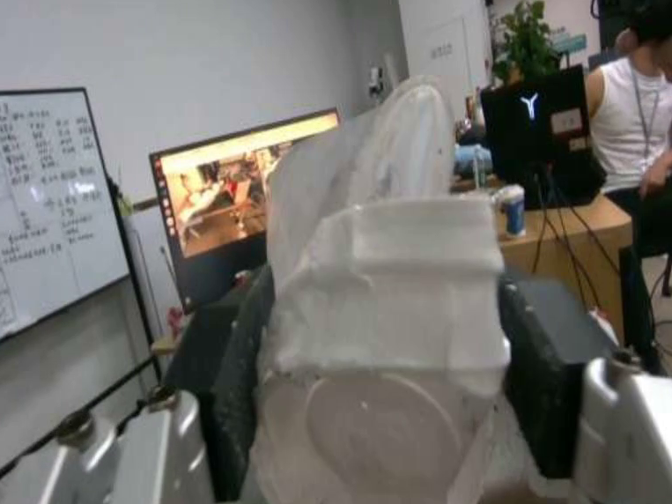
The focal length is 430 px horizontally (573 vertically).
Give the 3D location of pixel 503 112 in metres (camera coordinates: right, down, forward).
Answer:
(0.608, -0.379, 1.552)

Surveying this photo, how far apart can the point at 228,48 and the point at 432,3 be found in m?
2.816

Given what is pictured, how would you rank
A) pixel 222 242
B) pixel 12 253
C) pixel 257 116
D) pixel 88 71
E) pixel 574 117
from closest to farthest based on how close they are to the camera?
pixel 222 242, pixel 574 117, pixel 12 253, pixel 88 71, pixel 257 116

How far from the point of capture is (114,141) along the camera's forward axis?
273.0 centimetres

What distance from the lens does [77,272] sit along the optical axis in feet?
7.665

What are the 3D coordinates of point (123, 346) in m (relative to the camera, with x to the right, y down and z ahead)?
(-1.395, 0.468, 2.797)

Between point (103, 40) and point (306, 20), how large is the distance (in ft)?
9.479

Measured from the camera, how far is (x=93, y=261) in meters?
2.433

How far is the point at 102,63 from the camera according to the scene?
271.0cm

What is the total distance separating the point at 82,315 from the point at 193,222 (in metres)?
1.754

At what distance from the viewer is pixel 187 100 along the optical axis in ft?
10.961

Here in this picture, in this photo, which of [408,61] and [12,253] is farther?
[408,61]

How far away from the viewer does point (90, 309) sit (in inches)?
102.21

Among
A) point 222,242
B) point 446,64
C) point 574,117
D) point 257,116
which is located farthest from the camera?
point 446,64

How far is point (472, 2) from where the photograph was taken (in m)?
5.203

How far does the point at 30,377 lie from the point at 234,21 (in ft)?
9.162

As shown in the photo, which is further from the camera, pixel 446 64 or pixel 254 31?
pixel 446 64

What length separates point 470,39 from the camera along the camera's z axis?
5.268 metres

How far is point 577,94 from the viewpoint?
56.82 inches

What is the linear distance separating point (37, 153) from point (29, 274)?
0.471m

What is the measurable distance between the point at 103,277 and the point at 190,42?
1683 mm

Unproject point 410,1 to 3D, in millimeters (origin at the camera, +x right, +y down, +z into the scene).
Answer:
(952, -2384, 5430)

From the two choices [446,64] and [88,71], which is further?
[446,64]
